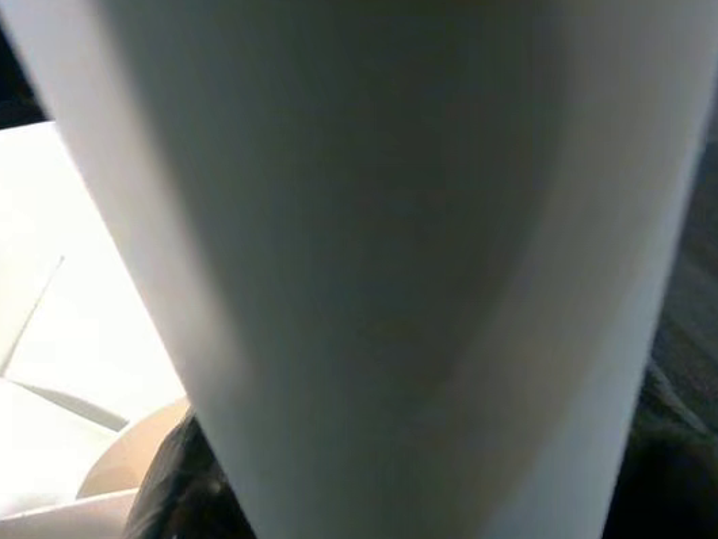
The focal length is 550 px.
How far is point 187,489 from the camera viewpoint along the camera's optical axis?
6.5 cm

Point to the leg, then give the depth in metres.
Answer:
(388, 240), 0.046 metres

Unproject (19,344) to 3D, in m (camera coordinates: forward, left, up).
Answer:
(0.243, 0.150, -0.033)

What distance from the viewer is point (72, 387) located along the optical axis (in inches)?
8.82

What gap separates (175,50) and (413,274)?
2.7 centimetres

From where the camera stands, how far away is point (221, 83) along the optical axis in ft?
0.141

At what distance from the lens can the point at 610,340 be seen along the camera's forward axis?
61 millimetres

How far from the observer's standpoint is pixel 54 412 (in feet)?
0.703

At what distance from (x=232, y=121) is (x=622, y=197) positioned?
4.4 centimetres

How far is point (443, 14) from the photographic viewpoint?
39mm

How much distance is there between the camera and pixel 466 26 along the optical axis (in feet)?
0.132

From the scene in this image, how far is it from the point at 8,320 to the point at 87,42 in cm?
24.9

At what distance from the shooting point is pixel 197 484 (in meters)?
0.065

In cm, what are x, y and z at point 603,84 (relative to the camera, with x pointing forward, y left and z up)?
(4.9, -2.2, 1.7)
